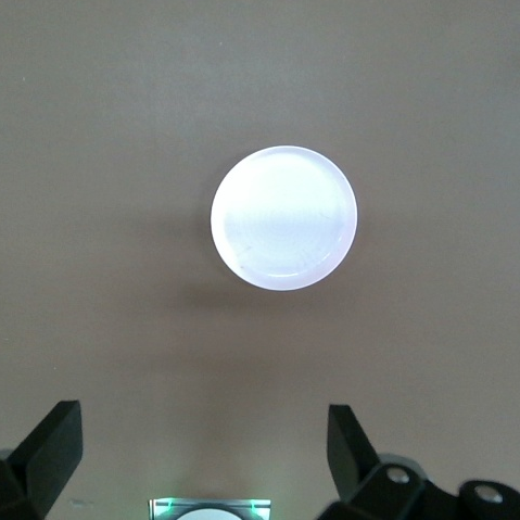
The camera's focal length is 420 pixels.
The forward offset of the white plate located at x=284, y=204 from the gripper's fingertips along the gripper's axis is 39.2 centimetres.
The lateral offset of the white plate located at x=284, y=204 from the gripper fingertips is 7.8 centimetres to the right.
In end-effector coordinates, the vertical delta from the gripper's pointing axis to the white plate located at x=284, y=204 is 8.8 centimetres up.
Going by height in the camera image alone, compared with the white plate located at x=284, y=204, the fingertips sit lower.
